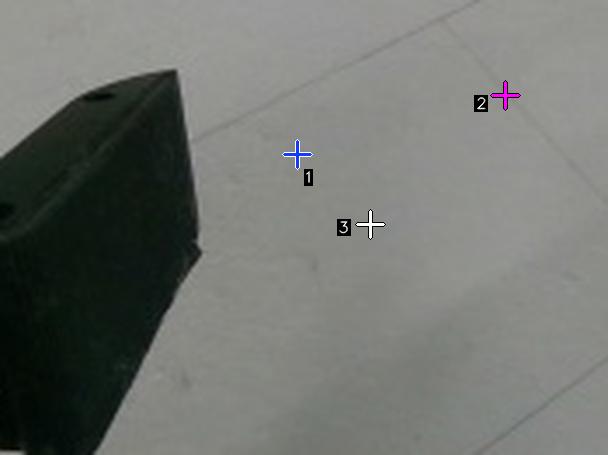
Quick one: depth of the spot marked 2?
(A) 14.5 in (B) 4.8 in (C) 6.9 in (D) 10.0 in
C
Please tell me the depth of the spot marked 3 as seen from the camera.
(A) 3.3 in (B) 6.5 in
B
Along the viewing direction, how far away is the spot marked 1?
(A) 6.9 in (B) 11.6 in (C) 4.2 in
A
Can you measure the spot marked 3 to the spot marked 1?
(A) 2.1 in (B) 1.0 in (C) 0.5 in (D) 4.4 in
B
